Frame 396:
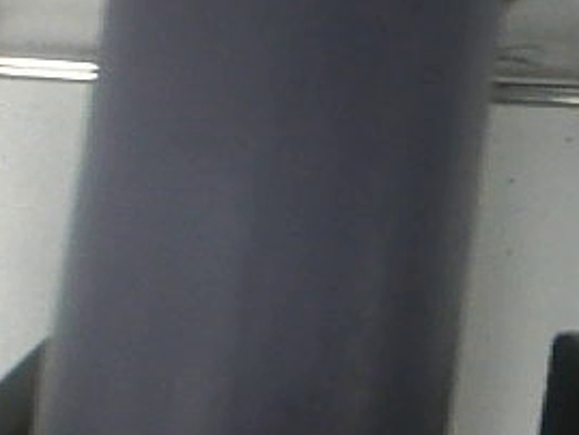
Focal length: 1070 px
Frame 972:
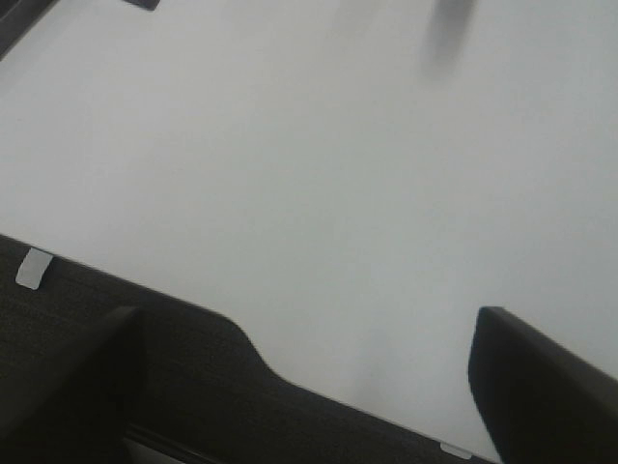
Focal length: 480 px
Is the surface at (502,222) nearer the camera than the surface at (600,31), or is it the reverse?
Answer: surface at (502,222)
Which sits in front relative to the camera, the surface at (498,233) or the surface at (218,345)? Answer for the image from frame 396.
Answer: surface at (218,345)
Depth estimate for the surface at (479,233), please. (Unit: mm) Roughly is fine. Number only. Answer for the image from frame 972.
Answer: 341
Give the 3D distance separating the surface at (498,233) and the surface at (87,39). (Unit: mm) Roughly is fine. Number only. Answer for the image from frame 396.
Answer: 72
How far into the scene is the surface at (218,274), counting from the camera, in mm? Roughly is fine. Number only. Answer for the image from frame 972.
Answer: 339
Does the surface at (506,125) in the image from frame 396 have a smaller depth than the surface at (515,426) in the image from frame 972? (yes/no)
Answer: no
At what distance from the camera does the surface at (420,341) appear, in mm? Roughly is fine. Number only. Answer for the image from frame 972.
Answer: 316
